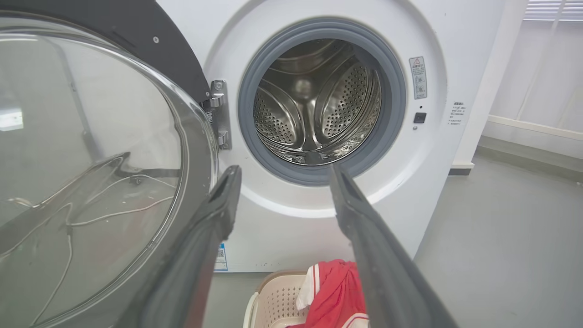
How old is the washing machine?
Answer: Can't tell from the photo.
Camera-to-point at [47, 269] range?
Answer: approx. 213 mm
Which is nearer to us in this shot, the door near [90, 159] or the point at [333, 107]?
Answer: the door near [90, 159]
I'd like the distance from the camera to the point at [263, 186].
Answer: approx. 527 mm
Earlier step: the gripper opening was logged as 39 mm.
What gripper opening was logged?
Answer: The logged gripper opening was 39 mm.
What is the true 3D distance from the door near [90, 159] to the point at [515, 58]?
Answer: approx. 1924 mm
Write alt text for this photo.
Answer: A gripper faces an open front-loading washing machine with a basket of red and white fabric below it.
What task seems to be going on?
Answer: Loading or unloading laundry.
